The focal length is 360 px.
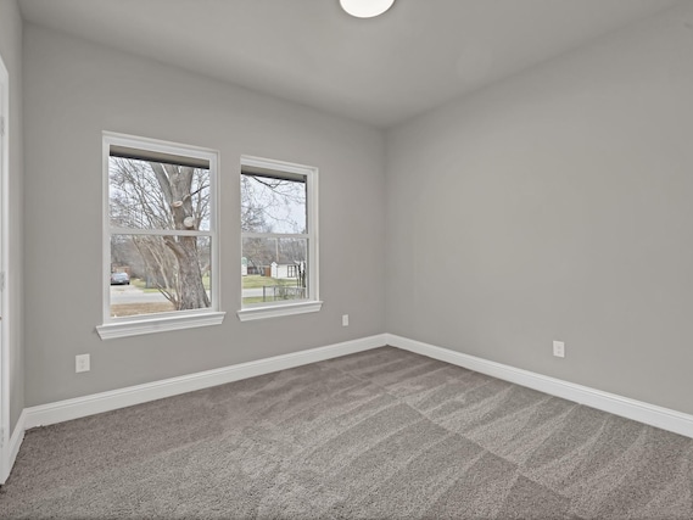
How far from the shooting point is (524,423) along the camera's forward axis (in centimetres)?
250

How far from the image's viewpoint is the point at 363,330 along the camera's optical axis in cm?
431

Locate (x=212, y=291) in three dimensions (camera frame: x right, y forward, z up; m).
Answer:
(-1.20, 3.23, -0.28)

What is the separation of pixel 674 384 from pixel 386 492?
2063 millimetres

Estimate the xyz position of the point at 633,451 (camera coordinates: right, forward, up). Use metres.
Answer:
(1.67, 2.16, -1.11)

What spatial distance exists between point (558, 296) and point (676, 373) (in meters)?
0.83

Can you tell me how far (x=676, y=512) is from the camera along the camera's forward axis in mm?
1666

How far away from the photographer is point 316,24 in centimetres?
249

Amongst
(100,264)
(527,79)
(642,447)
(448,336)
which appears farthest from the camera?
(448,336)

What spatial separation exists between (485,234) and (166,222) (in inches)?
112

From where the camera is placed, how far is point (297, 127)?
3.71 m

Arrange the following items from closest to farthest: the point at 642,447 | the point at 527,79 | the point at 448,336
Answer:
the point at 642,447 < the point at 527,79 < the point at 448,336

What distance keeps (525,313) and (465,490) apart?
1.80 metres

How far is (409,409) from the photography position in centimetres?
269

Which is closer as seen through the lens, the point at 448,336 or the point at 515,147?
the point at 515,147

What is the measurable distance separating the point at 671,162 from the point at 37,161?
4162mm

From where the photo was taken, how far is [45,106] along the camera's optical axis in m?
2.41

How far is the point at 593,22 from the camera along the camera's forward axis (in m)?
2.52

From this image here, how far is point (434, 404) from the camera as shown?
279 cm

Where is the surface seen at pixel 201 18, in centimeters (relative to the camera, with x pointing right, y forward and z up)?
(-96, 239, 160)

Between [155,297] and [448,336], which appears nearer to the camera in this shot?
[155,297]

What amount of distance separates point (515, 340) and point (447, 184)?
1.65 m

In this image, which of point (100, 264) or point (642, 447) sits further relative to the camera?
point (100, 264)
